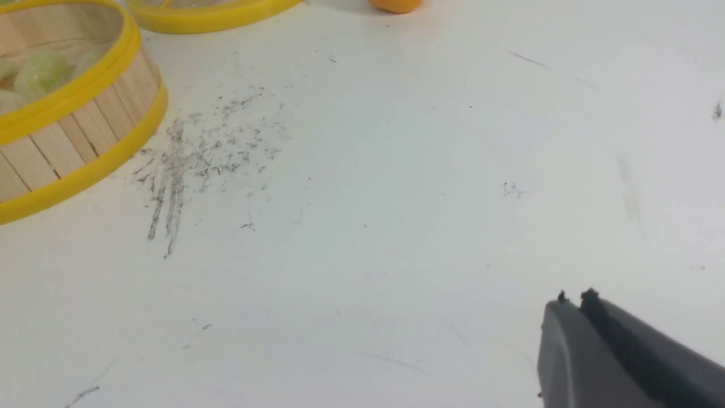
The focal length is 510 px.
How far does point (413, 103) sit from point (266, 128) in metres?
0.116

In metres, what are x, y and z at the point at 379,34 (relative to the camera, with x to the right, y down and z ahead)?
(0.006, -0.169, 0.488)

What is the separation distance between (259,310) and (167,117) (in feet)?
0.742

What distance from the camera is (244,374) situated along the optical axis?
254 mm

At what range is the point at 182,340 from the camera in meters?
0.272

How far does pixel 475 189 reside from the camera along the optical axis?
1.071 ft

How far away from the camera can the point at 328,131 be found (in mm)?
388

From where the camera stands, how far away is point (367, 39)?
483 millimetres

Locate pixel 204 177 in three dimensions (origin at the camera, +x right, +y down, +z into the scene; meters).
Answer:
(-0.120, -0.025, 0.365)

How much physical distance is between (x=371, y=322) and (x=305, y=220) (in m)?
0.089

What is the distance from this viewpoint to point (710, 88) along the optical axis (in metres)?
0.371

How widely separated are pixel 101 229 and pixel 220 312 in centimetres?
12.0

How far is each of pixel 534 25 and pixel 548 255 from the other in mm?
269

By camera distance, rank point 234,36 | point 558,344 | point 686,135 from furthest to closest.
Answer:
point 234,36
point 686,135
point 558,344

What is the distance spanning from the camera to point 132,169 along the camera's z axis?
38.1cm

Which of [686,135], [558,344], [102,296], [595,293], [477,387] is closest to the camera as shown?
[558,344]

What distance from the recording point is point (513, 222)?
302mm

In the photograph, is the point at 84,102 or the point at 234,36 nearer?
the point at 84,102

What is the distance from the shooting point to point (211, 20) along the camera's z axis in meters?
0.524

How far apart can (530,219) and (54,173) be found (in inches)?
12.44

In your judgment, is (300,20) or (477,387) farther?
(300,20)

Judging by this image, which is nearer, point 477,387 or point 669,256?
point 477,387

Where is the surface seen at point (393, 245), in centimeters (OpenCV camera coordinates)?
(1.2, 1.9, 30.1)
